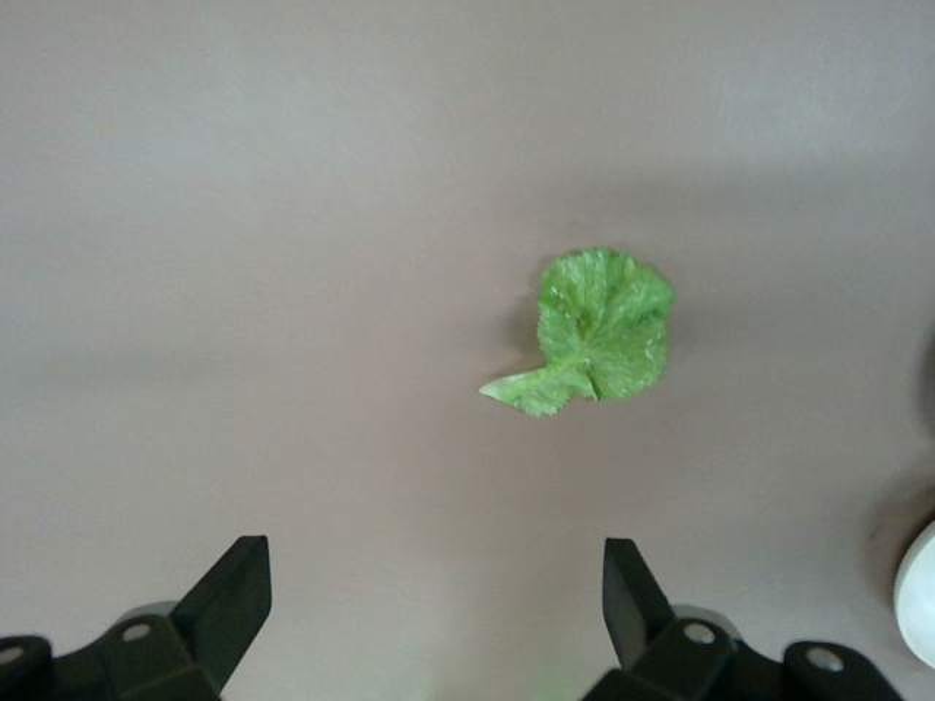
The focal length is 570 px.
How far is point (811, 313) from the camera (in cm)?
46.4
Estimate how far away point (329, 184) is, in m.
0.432
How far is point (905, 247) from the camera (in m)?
0.445
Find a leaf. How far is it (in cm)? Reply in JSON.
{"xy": [605, 303], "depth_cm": 45.3}
